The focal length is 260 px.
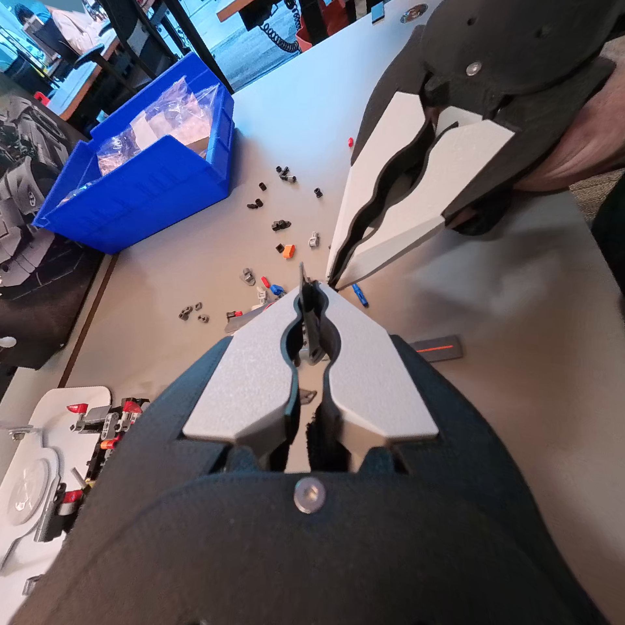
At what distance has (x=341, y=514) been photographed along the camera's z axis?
0.047 m

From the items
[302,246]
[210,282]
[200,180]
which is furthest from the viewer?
[200,180]

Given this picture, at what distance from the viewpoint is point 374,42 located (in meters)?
0.376

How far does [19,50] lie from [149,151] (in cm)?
380.0

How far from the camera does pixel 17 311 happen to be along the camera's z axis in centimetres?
36.8

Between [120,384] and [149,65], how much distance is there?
2328mm

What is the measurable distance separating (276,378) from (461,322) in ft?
0.521

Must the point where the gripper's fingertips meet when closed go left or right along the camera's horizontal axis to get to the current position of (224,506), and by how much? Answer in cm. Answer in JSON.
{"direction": "left", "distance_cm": 1.6}

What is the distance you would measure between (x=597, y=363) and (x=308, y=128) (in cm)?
39.2

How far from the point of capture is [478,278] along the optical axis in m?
0.192

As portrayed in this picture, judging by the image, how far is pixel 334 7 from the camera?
5.104ft

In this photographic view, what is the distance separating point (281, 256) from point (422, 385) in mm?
236

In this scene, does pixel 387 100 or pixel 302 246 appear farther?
pixel 302 246

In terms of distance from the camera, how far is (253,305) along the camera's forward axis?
10.88 inches

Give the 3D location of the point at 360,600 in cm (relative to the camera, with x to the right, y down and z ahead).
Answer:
(0.7, 4.2, 3.8)

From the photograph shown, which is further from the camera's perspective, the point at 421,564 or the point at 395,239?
the point at 395,239

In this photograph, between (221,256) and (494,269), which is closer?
(494,269)

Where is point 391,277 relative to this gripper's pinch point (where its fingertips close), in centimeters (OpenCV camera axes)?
(6.6, -1.4, 7.1)

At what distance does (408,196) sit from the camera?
12.8 centimetres

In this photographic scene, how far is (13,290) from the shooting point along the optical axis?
369 millimetres

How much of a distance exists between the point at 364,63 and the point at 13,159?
53.6 cm

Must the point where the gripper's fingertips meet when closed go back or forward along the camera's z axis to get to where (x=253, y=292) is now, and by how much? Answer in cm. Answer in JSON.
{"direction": "forward", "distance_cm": 13.2}

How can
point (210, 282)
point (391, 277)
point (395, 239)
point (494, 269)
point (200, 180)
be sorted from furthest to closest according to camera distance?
point (200, 180) → point (210, 282) → point (391, 277) → point (494, 269) → point (395, 239)

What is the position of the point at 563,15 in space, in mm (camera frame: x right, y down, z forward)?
(96, -114, 100)

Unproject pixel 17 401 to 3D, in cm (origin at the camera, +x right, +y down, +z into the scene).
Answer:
(-45.4, 13.8, 40.4)

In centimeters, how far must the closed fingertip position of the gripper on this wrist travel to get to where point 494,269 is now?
13.8

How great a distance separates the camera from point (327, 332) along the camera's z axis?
10.1 centimetres
